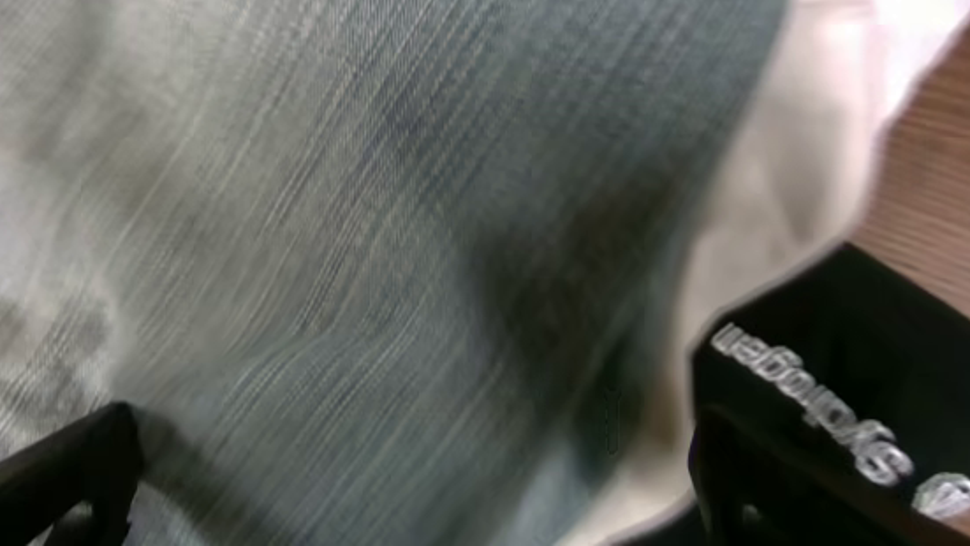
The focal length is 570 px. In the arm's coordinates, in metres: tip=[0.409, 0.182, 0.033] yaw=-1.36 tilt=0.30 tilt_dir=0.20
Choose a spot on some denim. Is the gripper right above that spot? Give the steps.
Denim: at (287, 155)
Going straight down, the gripper lands at: (414, 430)
Gap right in the image ≈ -0.019 m
Gap up in the image ≈ 0.046 m
Image right, in the arm's axes = (cos(yaw), sin(yaw)) = (cos(-1.36), sin(-1.36)) = (0.209, -0.978)
Image up, in the arm's axes = (-sin(yaw), cos(yaw)) = (0.978, 0.209)
Move = gap right × image right + gap up × image up = -0.019 × (0.209, -0.978) + 0.046 × (0.978, 0.209) = (0.041, 0.028) m
Target = tip + move = (0.409, 0.182) + (0.041, 0.028) = (0.450, 0.210) m
Length of the move = √(0.041² + 0.028²) = 0.050 m
Lined up (within 0.02 m)? 0.050 ≥ 0.02, so no
